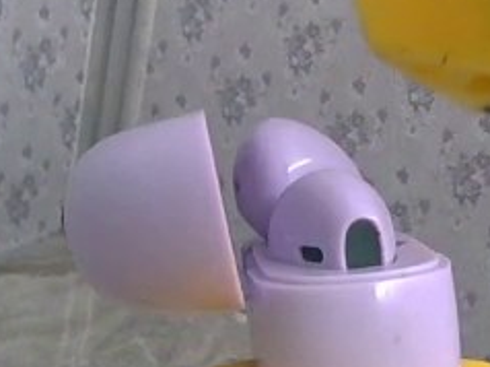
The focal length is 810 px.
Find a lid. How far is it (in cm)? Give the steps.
Pixel: (155, 221)
Opposite edges: (125, 129), (163, 307)
Span in the image = sqrt((163 - 125)**2 + (307 - 129)**2) = 182 px
Physical span ~ 1.8 cm
Distance = focal length * physical span / span in the image = 810 * 1.8 / 182 = 8.0 cm
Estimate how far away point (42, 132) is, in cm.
74.7
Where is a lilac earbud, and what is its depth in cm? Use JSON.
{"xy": [332, 221], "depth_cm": 7.8}
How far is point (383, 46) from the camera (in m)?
0.15
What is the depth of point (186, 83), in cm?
77.4
